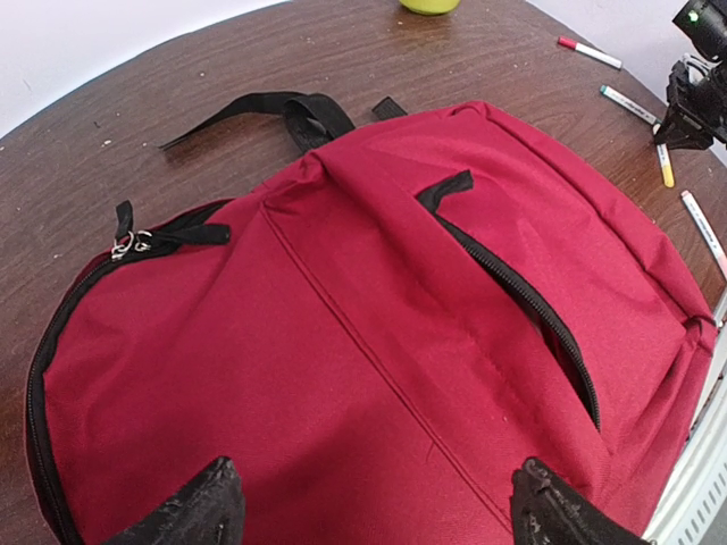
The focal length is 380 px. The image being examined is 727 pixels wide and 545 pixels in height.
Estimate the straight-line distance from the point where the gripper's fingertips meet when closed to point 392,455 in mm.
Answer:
69

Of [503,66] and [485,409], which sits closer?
[485,409]

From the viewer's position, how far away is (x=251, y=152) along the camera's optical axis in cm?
32.9

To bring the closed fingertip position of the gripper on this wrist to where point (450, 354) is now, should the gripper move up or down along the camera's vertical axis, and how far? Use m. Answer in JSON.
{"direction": "up", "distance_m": 0.020}

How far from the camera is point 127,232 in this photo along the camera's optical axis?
180 mm

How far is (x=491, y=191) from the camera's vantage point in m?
0.194

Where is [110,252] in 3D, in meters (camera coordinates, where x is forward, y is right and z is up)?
(0.173, -0.142, 0.017)

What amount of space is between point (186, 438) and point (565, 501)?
0.491 ft

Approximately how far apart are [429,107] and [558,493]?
15.02 inches

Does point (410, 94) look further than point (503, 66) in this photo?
No

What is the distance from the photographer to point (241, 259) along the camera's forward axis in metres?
0.180

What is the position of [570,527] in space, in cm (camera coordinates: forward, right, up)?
(6.0, 4.0, -4.9)

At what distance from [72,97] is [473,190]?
54.2 centimetres

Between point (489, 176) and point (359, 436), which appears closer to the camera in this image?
point (359, 436)

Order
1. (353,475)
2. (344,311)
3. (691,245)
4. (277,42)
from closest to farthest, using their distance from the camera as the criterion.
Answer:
(353,475) → (344,311) → (691,245) → (277,42)

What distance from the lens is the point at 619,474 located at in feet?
0.577

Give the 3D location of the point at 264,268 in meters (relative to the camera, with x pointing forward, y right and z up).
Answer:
(0.179, -0.053, 0.007)

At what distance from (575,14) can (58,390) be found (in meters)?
0.889

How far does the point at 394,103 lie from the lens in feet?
1.124

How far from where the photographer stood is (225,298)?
17.2cm

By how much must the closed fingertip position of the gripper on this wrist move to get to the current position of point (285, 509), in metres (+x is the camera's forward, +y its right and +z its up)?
(0.049, -0.039, -0.044)

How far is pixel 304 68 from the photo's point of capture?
1.281 feet

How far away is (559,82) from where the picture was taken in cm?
42.8

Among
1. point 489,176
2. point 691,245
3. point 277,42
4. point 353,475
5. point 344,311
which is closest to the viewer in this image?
point 353,475

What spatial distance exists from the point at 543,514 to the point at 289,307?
13.6 cm

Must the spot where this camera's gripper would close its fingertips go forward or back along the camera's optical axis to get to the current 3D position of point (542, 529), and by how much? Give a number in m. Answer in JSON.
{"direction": "back", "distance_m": 0.019}

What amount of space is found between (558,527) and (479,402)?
0.338ft
